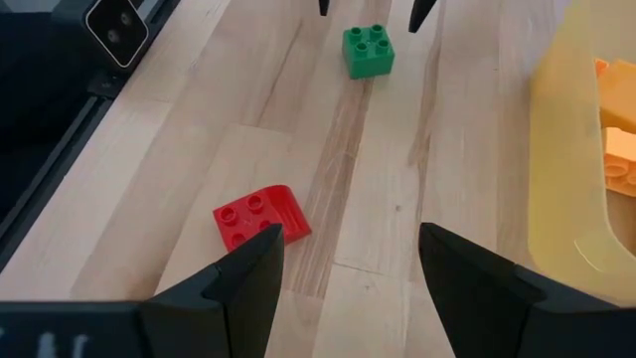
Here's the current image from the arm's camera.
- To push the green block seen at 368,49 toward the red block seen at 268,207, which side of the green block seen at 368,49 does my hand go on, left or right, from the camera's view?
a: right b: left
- a
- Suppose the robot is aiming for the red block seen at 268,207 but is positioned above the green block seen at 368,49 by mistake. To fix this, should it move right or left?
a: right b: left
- b
